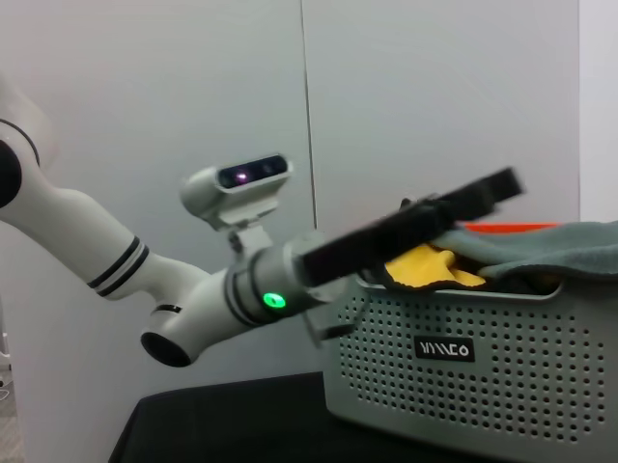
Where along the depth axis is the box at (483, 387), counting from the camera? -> It's 51.8cm away.
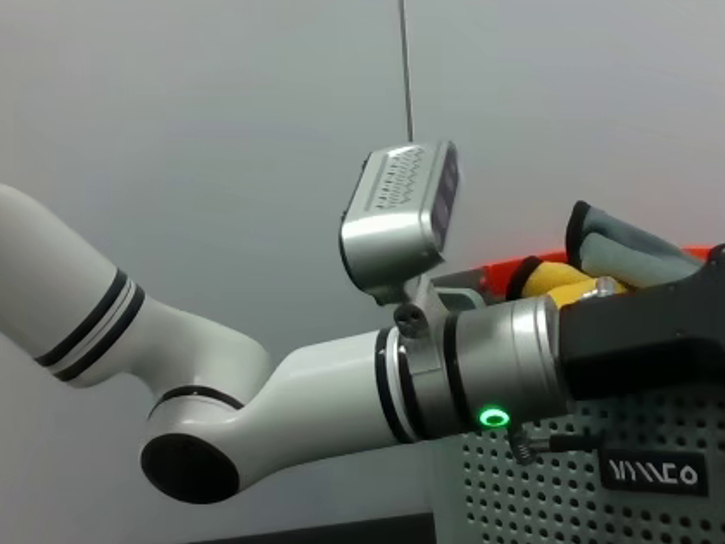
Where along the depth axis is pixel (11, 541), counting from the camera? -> It's 75.7cm away.
